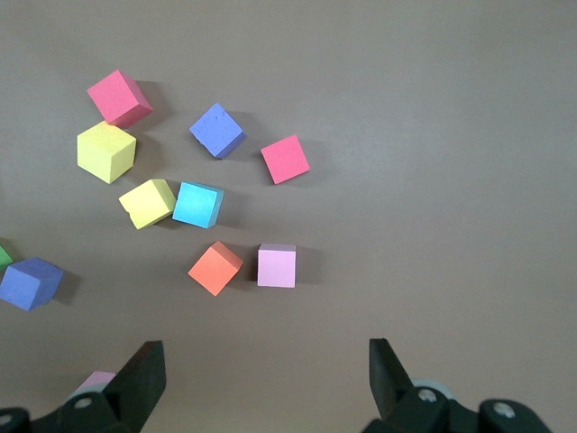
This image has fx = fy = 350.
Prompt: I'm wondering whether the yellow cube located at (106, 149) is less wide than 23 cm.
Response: Yes

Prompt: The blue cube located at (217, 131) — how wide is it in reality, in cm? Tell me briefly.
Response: Roughly 7.0 cm.

